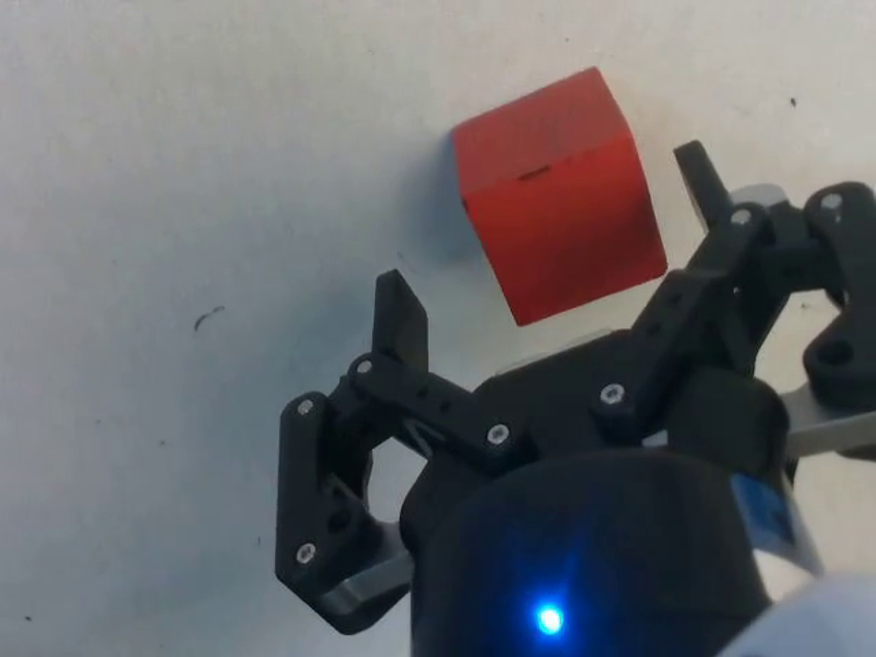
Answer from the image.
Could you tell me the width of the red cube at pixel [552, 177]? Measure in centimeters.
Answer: About 4.8 cm.
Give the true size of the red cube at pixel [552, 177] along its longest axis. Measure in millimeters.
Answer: About 67 mm.
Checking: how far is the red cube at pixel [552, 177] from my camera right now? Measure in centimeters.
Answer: About 22.6 cm.
